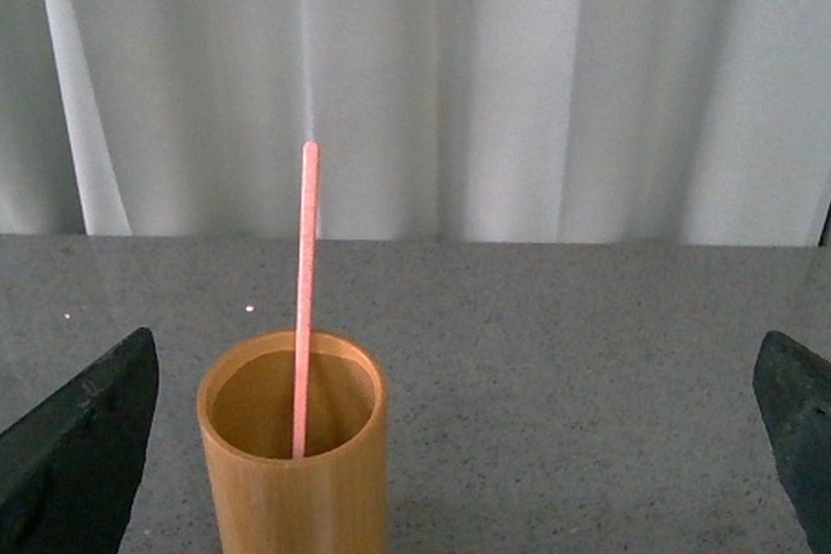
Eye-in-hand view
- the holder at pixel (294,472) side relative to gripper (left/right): left
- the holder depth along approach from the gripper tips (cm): 11.2
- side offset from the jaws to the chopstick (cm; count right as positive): -4.4
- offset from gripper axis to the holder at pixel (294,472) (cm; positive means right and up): -4.2, -16.7
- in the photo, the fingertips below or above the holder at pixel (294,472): above
